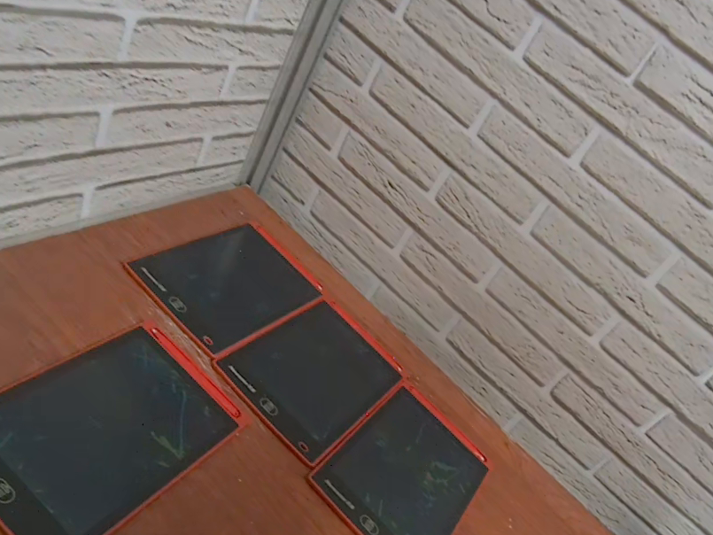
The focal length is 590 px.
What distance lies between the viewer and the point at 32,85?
0.538 metres

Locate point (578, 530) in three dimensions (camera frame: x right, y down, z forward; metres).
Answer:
(0.260, 0.291, 0.676)

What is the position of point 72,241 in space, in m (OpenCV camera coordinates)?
(-0.295, -0.022, 0.618)

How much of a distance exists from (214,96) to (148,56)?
0.121m

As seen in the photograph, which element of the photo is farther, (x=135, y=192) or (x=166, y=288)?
(x=135, y=192)

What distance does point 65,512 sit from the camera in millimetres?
418

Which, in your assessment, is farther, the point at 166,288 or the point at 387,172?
the point at 387,172

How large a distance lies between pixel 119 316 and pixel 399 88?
41.5 centimetres

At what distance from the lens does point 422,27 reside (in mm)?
726

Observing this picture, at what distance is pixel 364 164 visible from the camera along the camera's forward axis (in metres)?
0.797

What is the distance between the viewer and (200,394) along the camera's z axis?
1.812ft

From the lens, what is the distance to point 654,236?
64.9cm

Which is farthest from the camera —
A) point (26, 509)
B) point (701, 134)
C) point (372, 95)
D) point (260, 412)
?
point (372, 95)

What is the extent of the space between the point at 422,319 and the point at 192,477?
40.1 centimetres

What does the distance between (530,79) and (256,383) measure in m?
0.426

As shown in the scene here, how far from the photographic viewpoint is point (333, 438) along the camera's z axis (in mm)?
591

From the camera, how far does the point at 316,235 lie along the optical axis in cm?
85.8

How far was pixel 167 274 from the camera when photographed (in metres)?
0.652

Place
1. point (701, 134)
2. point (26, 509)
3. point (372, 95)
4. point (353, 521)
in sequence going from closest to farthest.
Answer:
point (26, 509), point (353, 521), point (701, 134), point (372, 95)

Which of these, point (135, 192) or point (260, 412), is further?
point (135, 192)

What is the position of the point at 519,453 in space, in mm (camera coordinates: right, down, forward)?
(201, 219, 725)

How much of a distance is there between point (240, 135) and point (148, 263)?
0.241 meters

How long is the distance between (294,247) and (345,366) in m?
0.192
